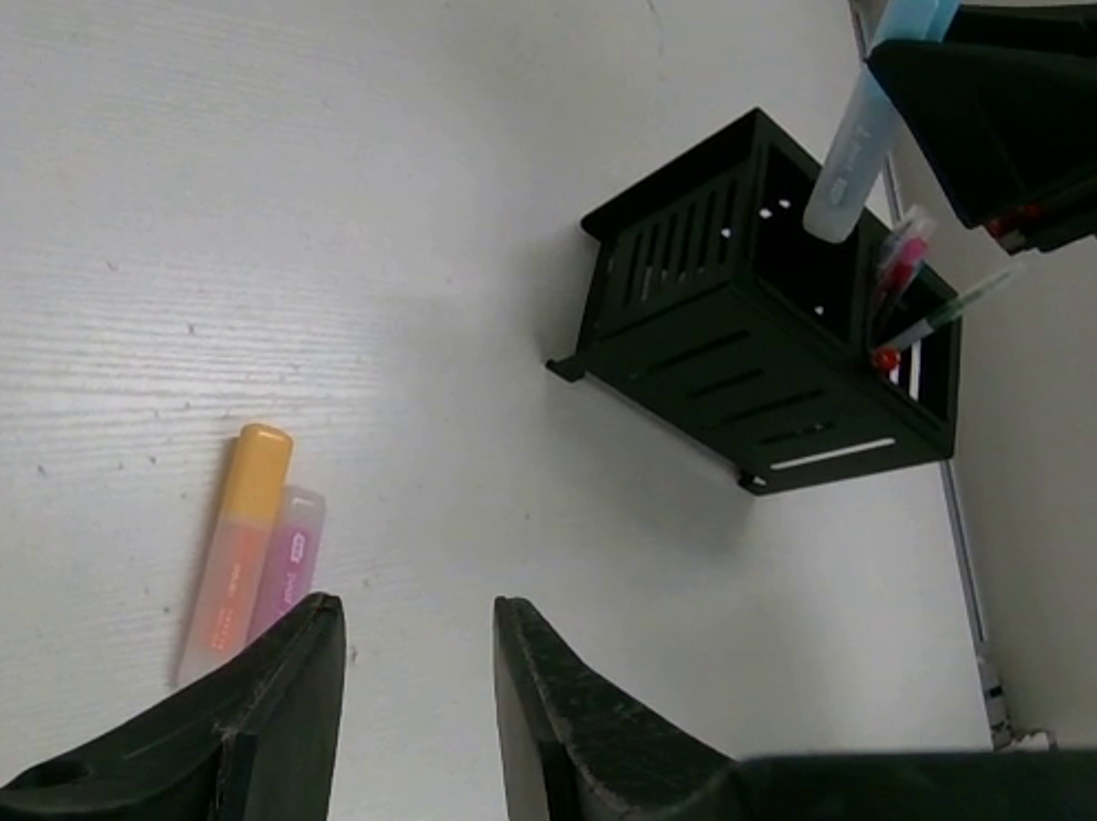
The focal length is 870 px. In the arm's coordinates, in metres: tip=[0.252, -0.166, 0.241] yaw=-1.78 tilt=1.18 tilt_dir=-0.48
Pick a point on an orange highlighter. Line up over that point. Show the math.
Orange highlighter: pixel (226, 603)
Going straight down, the gripper lands at: (120, 663)
Offset right in the image ≈ 0.039 m
Offset up in the image ≈ 0.026 m
Image right, in the arm's axes = (cos(yaw), sin(yaw)) = (cos(-1.78), sin(-1.78)) = (-0.208, -0.978)
Image up, in the arm's axes = (-sin(yaw), cos(yaw)) = (0.978, -0.208)
Move = offset right × image right + offset up × image up = 0.039 × (-0.208, -0.978) + 0.026 × (0.978, -0.208) = (0.017, -0.044) m
New position = tip + move = (0.252, -0.166) + (0.017, -0.044) = (0.269, -0.210) m
Length of the move = √(0.017² + (-0.044)²) = 0.047 m
Lined up before moving (within 0.02 m)? 0.047 ≥ 0.02, so no
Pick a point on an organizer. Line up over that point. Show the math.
Organizer: pixel (725, 318)
Going straight down, the gripper lands at: (120, 663)
Offset right in the image ≈ 0.232 m
Offset up in the image ≈ 0.159 m
Image right, in the arm's axes = (cos(yaw), sin(yaw)) = (cos(-1.78), sin(-1.78)) = (-0.208, -0.978)
Image up, in the arm's axes = (-sin(yaw), cos(yaw)) = (0.978, -0.208)
Move = offset right × image right + offset up × image up = 0.232 × (-0.208, -0.978) + 0.159 × (0.978, -0.208) = (0.107, -0.260) m
New position = tip + move = (0.252, -0.166) + (0.107, -0.260) = (0.359, -0.426) m
Length of the move = √(0.107² + (-0.260)²) = 0.281 m
Lined up before moving (within 0.02 m)? 0.281 ≥ 0.02, so no
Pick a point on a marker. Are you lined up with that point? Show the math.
Marker: pixel (294, 544)
Going straight down, the gripper lands at: (120, 663)
Offset right in the image ≈ 0.066 m
Offset up in the image ≈ 0.053 m
Image right, in the arm's axes = (cos(yaw), sin(yaw)) = (cos(-1.78), sin(-1.78)) = (-0.208, -0.978)
Image up, in the arm's axes = (-sin(yaw), cos(yaw)) = (0.978, -0.208)
Move = offset right × image right + offset up × image up = 0.066 × (-0.208, -0.978) + 0.053 × (0.978, -0.208) = (0.038, -0.076) m
New position = tip + move = (0.252, -0.166) + (0.038, -0.076) = (0.290, -0.242) m
Length of the move = √(0.038² + (-0.076)²) = 0.085 m
Lined up (within 0.02 m)? 0.085 ≥ 0.02, so no
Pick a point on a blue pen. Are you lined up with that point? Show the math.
Blue pen: pixel (921, 7)
Going straight down, the gripper lands at: (120, 663)
Offset right in the image ≈ 0.214 m
Offset up in the image ≈ 0.233 m
Image right, in the arm's axes = (cos(yaw), sin(yaw)) = (cos(-1.78), sin(-1.78)) = (-0.208, -0.978)
Image up, in the arm's axes = (-sin(yaw), cos(yaw)) = (0.978, -0.208)
Move = offset right × image right + offset up × image up = 0.214 × (-0.208, -0.978) + 0.233 × (0.978, -0.208) = (0.183, -0.258) m
New position = tip + move = (0.252, -0.166) + (0.183, -0.258) = (0.435, -0.424) m
Length of the move = √(0.183² + (-0.258)²) = 0.316 m
Lined up (within 0.02 m)? 0.316 ≥ 0.02, so no
